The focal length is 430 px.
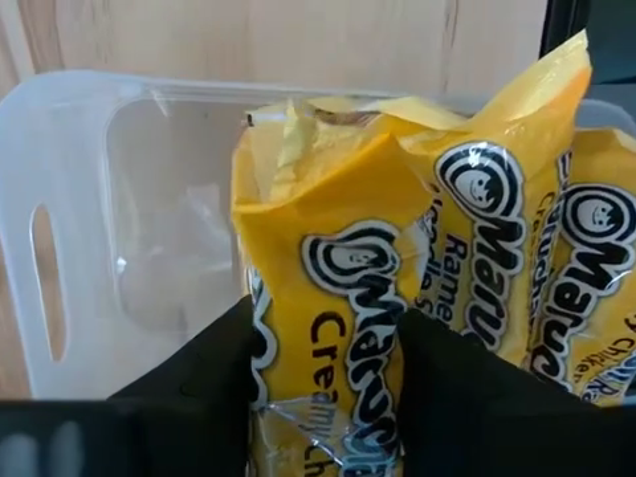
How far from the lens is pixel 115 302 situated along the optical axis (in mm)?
207

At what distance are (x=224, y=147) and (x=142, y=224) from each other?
5.3 cm

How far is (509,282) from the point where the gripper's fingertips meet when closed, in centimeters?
4.8

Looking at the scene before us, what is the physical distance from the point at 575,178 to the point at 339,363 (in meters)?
0.090

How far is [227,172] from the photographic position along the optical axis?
197 millimetres

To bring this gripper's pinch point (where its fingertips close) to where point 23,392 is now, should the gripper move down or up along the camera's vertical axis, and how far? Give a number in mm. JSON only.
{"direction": "down", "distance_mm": 61}

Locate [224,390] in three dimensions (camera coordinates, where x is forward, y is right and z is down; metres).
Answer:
(0.061, -0.014, 0.022)

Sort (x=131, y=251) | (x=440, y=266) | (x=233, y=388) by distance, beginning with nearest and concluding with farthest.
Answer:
(x=233, y=388) → (x=440, y=266) → (x=131, y=251)

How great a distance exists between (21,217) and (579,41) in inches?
8.32

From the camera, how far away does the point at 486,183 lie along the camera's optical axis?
10.7cm

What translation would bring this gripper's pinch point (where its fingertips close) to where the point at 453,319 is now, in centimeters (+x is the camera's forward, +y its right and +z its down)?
(2.3, 3.9, 0.5)

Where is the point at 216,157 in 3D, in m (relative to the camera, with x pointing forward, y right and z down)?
(0.193, -0.047, -0.037)

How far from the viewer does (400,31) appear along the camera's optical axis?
193 mm

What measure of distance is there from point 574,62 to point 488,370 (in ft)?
0.252

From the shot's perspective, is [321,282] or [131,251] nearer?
[321,282]

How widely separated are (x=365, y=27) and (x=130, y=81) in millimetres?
103

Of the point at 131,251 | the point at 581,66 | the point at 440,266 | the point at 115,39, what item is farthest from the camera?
the point at 131,251

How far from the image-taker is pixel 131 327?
0.702ft

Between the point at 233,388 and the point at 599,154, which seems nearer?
the point at 233,388

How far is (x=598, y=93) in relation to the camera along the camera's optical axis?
0.747 ft

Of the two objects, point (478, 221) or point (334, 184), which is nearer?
point (334, 184)

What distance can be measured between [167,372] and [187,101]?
0.480ft

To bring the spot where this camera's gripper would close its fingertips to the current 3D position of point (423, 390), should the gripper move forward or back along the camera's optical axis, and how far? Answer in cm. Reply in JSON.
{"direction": "back", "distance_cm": 3.0}

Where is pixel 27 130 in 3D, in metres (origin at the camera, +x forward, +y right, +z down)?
(0.170, -0.122, -0.045)

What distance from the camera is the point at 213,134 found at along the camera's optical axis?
0.189 metres

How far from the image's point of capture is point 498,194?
0.107 metres

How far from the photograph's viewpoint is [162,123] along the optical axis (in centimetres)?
18.2
